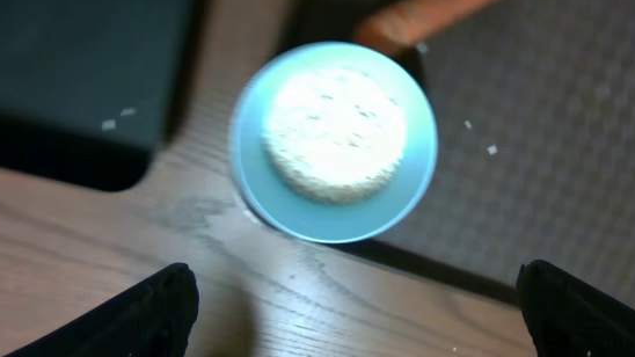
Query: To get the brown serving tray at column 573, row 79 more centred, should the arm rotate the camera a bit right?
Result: yes
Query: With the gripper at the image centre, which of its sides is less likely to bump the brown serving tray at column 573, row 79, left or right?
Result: left
